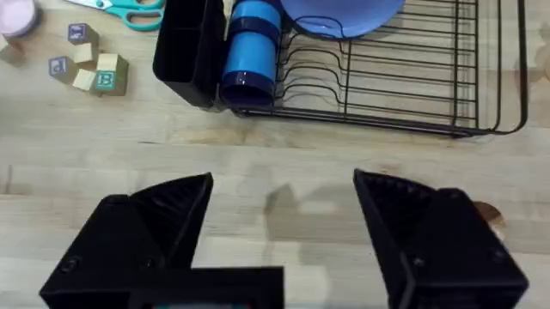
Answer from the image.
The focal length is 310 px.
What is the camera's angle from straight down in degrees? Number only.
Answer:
11
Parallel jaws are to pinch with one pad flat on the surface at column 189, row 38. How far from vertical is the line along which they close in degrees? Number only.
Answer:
89
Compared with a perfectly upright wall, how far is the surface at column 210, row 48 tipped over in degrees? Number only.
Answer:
2
